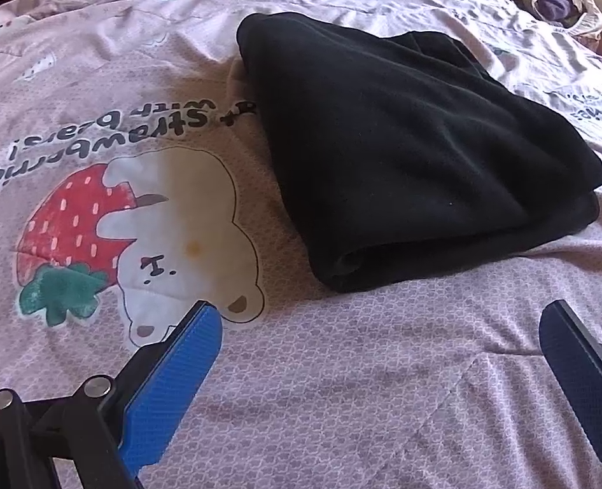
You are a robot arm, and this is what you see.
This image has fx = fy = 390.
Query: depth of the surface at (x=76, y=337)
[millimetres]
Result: around 171 millimetres
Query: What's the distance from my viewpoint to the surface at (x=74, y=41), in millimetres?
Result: around 362 millimetres
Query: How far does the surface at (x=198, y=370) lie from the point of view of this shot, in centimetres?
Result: around 10.5 centimetres
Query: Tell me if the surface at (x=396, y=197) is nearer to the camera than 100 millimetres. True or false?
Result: false
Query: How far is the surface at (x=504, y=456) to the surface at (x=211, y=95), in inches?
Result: around 12.6 inches
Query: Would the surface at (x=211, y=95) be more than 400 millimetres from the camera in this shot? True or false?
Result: false
